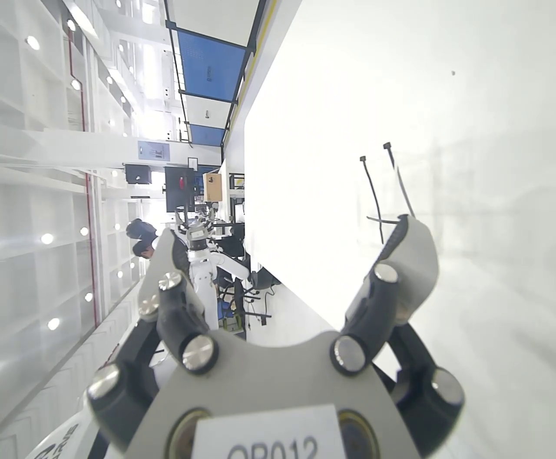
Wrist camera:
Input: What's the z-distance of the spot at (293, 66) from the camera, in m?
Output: The spot at (293, 66) is at a depth of 0.41 m.
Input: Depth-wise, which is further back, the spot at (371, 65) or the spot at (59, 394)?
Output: Of the spot at (371, 65) and the spot at (59, 394), the one sitting further away is the spot at (59, 394).
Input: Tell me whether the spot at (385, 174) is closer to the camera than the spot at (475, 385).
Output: no
